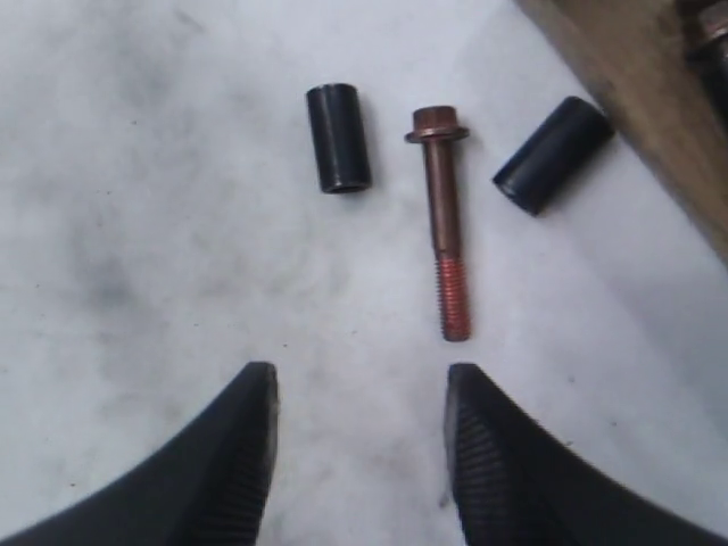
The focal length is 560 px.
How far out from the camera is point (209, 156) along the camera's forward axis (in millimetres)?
213

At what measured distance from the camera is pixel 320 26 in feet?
0.659

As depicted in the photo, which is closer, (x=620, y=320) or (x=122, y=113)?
(x=620, y=320)

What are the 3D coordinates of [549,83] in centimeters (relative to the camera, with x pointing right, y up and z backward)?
(5.9, 5.2, -17.8)

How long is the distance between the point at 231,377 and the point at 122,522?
15.1cm

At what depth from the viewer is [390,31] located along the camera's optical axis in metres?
0.193

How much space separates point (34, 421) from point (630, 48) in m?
0.266

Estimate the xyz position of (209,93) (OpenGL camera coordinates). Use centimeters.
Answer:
(-5.9, 5.9, -21.4)

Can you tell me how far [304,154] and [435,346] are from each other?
3.25 inches

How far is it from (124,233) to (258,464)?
153 millimetres

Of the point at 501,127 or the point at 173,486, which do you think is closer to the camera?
the point at 173,486

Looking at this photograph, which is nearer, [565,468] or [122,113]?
[565,468]

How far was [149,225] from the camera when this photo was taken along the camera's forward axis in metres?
0.221

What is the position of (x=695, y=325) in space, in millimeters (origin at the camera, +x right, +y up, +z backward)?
(98, -23, -166)

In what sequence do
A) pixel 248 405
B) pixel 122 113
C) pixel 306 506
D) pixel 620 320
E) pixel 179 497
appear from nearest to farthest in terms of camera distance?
1. pixel 179 497
2. pixel 248 405
3. pixel 620 320
4. pixel 306 506
5. pixel 122 113

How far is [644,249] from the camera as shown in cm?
17.0

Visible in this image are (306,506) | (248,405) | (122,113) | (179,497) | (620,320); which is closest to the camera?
(179,497)

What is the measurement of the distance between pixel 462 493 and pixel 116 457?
17.3cm

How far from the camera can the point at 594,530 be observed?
0.206 feet

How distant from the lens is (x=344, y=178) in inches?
7.15

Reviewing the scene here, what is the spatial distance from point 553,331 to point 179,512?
13.9 cm

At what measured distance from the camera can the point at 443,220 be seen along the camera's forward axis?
17.8 centimetres

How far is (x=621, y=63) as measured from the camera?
172 mm
